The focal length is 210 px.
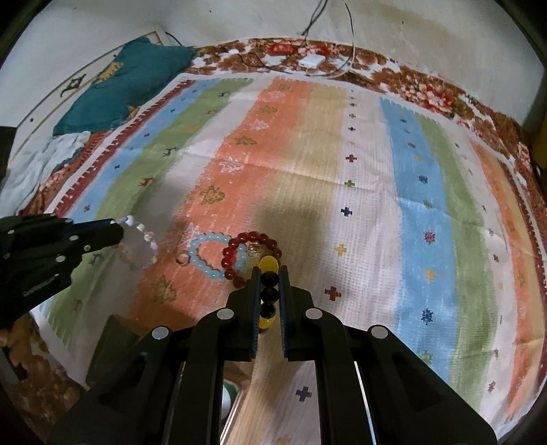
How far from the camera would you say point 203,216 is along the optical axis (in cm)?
28.1

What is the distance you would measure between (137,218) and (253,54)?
797 mm

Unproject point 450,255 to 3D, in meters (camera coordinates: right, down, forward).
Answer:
(0.271, 0.048, 0.233)

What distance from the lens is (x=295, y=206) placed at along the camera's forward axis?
0.941 ft

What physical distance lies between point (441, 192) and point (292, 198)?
0.937ft

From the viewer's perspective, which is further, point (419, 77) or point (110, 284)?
point (419, 77)

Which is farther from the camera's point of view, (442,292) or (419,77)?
(419,77)

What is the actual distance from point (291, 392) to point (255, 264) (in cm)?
15.1

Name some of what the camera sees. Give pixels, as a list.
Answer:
- pale clear-and-white bead bracelet (142,240)
- dark red bead bracelet (246,246)
- light blue bead bracelet (209,253)

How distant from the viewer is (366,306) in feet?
0.69

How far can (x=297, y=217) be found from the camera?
0.28 meters

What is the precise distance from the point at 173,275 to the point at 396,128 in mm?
535

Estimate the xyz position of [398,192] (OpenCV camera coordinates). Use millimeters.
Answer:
(203, -52, 294)

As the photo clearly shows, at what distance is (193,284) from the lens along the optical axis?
230 millimetres

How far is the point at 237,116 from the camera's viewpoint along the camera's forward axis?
0.42 meters

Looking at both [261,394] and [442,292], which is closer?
[261,394]

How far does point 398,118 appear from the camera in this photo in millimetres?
428

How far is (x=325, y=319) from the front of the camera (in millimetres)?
72
